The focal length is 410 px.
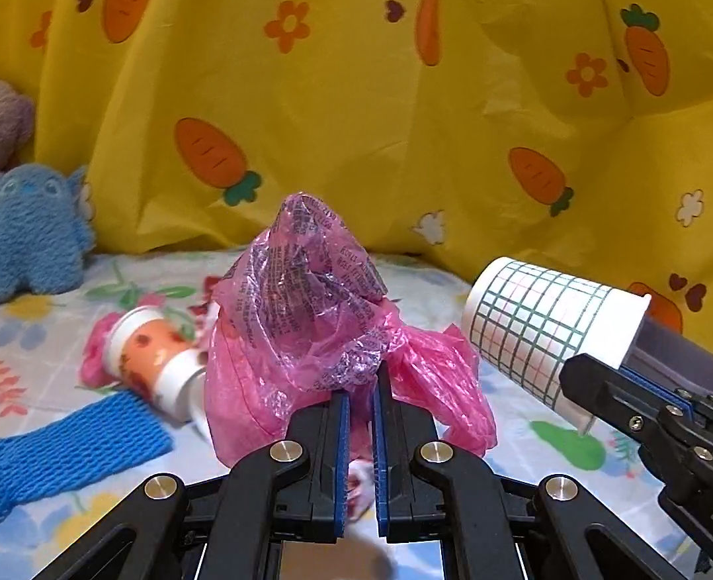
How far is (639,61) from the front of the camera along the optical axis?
18.87 inches

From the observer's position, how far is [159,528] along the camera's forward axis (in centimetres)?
5.5

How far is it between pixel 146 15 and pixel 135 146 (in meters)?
0.170

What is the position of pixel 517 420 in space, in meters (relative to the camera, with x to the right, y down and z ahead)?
(0.155, 0.126, 0.353)

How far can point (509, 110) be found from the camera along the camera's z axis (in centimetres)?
61.1

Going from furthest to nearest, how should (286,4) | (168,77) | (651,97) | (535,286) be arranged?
(651,97), (286,4), (168,77), (535,286)

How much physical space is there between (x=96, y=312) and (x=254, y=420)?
0.391m

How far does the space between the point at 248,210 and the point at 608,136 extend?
0.676 meters

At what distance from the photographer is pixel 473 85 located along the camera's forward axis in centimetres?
58.6

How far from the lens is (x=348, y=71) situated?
1.570 ft

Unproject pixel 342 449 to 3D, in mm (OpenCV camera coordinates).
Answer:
(-3, 35, 83)

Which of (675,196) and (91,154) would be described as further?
(675,196)

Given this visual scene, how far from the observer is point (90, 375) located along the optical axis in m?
0.288

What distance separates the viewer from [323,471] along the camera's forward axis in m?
0.077

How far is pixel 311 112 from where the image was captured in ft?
1.710

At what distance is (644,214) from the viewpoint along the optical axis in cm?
59.6

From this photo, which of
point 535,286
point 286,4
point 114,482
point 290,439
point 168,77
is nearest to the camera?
point 290,439

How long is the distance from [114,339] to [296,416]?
25.6 centimetres

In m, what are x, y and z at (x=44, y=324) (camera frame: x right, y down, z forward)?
(-0.344, 0.041, 0.345)

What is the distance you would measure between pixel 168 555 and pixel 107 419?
0.263 meters

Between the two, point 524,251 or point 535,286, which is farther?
point 524,251

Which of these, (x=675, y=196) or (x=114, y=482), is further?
(x=675, y=196)

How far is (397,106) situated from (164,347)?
0.405 meters
